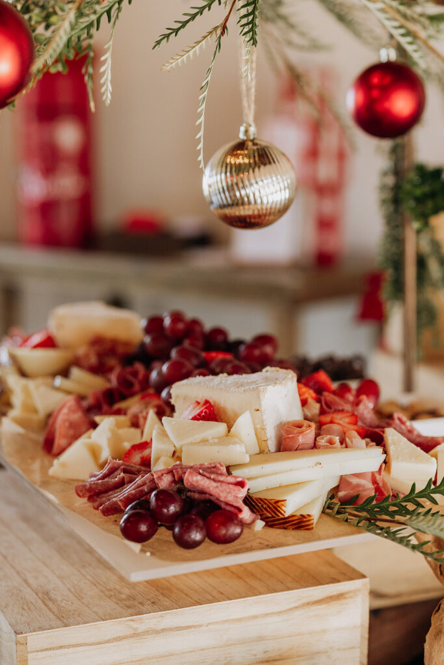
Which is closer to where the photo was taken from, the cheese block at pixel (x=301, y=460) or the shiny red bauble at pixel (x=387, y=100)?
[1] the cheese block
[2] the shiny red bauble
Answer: [1]
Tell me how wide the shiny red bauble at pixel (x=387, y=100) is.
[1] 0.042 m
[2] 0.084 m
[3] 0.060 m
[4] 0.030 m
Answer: [3]
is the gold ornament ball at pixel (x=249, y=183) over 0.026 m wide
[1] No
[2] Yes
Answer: [2]
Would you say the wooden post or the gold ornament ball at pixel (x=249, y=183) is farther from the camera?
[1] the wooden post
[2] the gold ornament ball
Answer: [1]
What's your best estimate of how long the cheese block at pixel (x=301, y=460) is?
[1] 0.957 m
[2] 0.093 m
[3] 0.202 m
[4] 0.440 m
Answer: [2]
